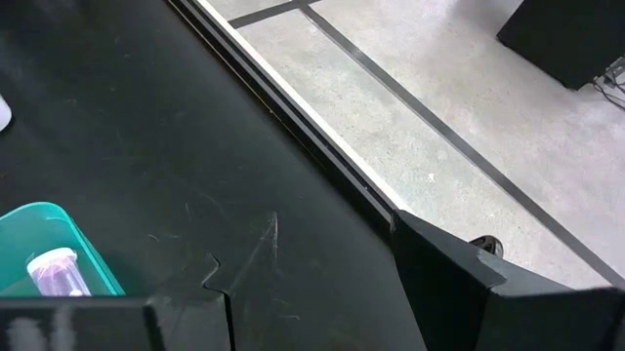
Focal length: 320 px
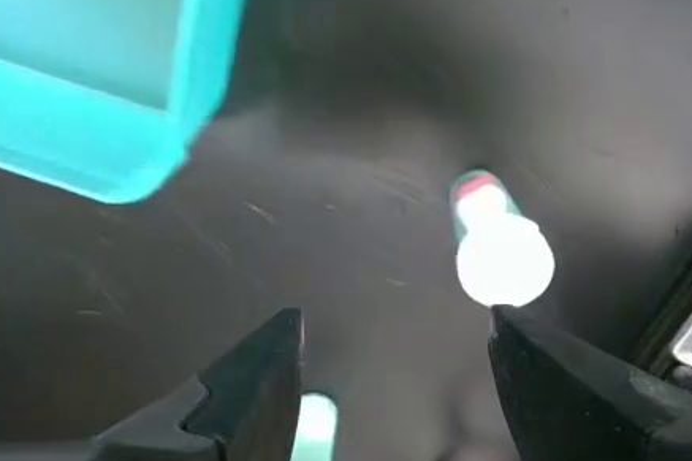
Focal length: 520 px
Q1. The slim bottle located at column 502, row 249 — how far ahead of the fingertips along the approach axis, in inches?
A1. ~1.7 inches.

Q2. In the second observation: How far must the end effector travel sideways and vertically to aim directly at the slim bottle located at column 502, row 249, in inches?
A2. Right 1.2 inches, up 0.1 inches.

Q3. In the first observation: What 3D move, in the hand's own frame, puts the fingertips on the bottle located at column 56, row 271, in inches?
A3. Left 7.3 inches, down 3.2 inches, forward 3.2 inches.

